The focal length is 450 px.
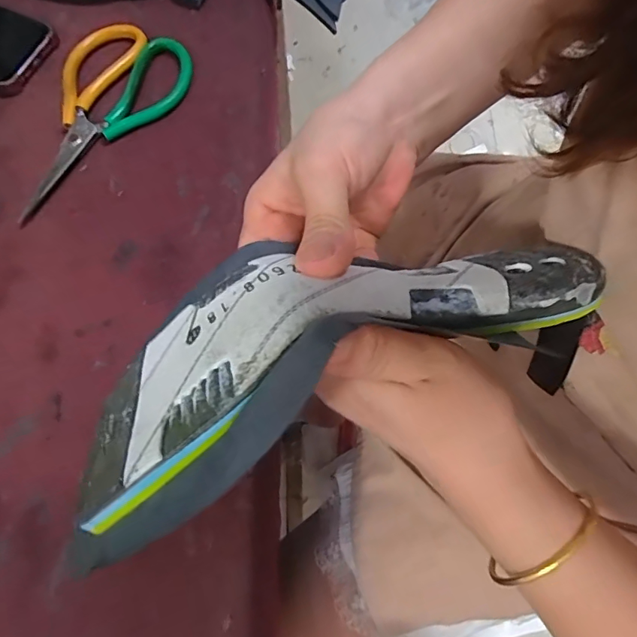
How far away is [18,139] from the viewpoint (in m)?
0.378

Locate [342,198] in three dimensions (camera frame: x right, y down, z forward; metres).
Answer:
(0.011, -0.053, 0.200)

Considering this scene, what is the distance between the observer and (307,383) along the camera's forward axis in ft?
0.452

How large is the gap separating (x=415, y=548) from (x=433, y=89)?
0.327 m

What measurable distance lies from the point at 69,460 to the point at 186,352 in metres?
0.185

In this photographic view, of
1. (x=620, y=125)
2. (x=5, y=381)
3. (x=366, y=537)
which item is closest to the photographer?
(x=620, y=125)

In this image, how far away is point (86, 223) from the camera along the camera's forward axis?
0.353 m

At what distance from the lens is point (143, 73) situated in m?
0.386

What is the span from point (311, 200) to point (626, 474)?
9.92 inches

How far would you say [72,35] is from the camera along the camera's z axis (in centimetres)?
41.0

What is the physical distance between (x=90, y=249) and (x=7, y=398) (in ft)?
0.392

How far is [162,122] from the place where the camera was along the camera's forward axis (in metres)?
0.379

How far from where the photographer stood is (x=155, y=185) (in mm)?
361

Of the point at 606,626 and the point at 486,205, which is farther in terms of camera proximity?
the point at 486,205

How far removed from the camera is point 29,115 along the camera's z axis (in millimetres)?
385

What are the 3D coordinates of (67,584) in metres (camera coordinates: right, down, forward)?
(-0.153, 0.162, 0.277)

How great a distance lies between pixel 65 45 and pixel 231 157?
0.195 metres

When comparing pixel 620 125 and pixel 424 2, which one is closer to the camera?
pixel 620 125

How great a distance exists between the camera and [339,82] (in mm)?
1290

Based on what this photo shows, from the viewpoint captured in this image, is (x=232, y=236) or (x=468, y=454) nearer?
(x=468, y=454)

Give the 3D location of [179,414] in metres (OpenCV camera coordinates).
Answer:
(-0.047, 0.032, 0.152)

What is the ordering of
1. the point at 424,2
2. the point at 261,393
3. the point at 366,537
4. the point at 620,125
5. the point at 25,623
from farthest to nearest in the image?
the point at 424,2, the point at 366,537, the point at 25,623, the point at 620,125, the point at 261,393

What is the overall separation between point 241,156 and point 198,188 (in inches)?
1.77
